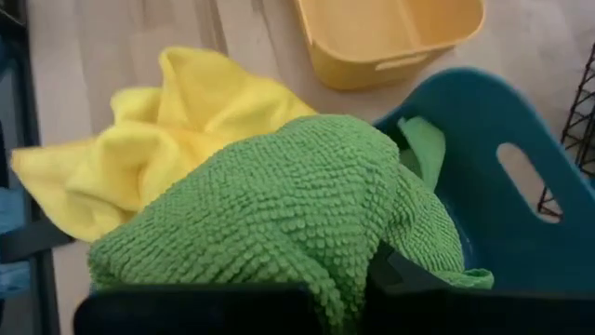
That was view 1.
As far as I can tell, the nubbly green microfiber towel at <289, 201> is 69 mm from the camera.
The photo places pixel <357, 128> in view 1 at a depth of 91 mm.
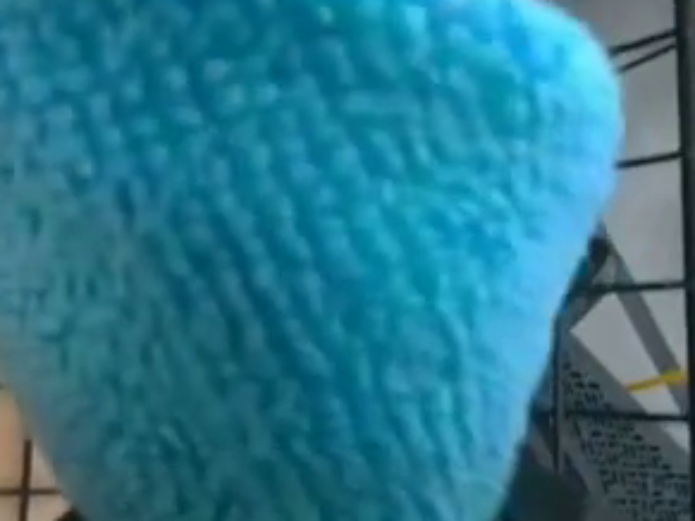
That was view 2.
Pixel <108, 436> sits 61 mm from the camera.
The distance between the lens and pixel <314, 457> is 61 mm.
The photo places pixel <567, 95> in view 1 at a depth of 300 mm.
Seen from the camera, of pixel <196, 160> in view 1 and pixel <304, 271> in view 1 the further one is pixel <196, 160> in view 1.
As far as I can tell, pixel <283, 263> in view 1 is 60 mm from the camera.
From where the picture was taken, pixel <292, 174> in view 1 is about 75 mm away.
